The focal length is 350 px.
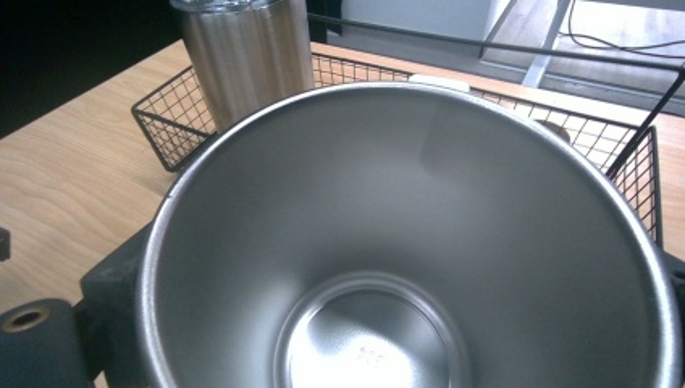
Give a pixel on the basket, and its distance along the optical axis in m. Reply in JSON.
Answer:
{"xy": [184, 104], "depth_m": 0.440}

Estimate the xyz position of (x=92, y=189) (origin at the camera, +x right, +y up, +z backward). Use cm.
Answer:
(-24.8, 0.4, -34.7)

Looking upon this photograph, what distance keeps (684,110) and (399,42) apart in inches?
48.72

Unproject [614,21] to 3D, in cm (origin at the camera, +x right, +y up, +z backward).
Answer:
(144.4, 90.9, -184.5)

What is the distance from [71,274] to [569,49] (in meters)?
2.056

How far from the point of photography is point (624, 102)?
55.41 inches

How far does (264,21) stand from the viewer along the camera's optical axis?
21.3 centimetres

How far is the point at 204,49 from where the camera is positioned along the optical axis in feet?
0.734

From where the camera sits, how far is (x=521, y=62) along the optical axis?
1.629 meters

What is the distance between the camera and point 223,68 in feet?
0.761

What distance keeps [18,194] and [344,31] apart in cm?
193.8

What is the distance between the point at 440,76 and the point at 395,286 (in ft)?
1.232

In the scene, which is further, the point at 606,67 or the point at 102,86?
the point at 606,67

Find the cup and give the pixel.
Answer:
[404,243]

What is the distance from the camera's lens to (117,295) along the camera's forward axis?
63 mm

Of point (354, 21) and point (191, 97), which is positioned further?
point (354, 21)

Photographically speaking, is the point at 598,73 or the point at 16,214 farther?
the point at 598,73

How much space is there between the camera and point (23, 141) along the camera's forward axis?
0.412 meters

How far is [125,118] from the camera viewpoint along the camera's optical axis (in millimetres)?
429
